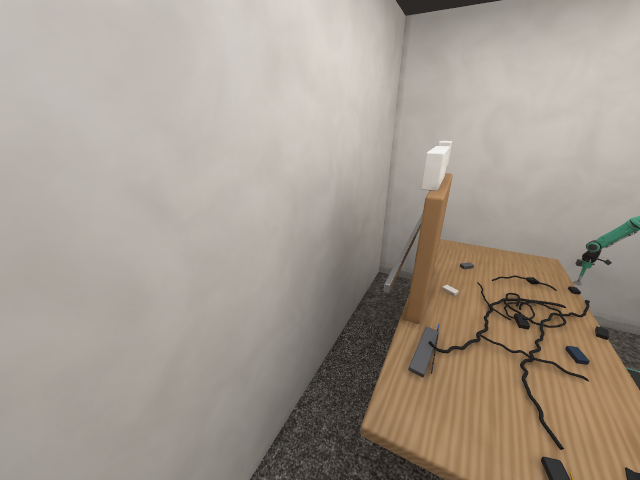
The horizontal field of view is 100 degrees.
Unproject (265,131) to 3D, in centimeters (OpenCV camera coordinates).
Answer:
(-20.9, -41.6, 102.3)

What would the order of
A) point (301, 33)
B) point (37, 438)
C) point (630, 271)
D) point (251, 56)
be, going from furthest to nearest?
point (630, 271) → point (301, 33) → point (251, 56) → point (37, 438)

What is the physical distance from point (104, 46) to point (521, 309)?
2.123m

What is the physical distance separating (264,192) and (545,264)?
2283mm

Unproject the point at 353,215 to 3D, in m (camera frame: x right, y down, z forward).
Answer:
(0.266, -0.195, 2.122)

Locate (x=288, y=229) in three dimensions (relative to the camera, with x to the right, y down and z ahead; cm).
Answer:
(-15.4, -5.1, 130.2)

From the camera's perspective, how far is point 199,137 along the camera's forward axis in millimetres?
777

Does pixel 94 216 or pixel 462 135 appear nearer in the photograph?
pixel 94 216

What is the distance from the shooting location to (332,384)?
6.385 ft

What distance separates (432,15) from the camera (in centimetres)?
227.0

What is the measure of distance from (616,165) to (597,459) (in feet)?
7.401

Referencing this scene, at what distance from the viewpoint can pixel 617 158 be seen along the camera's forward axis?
2.071m

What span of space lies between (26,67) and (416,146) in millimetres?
2756

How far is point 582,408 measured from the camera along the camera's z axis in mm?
1052

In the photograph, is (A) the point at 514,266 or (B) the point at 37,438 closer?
(B) the point at 37,438

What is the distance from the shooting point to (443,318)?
5.023ft

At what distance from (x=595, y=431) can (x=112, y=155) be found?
1.756 meters

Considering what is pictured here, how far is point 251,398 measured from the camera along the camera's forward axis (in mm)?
1293

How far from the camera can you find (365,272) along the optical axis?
2.809 m

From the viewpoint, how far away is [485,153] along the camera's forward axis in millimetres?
2449

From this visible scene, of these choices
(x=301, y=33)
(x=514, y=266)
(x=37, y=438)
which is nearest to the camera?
(x=37, y=438)

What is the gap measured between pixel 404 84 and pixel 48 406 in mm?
3036

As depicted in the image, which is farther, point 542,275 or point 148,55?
point 542,275
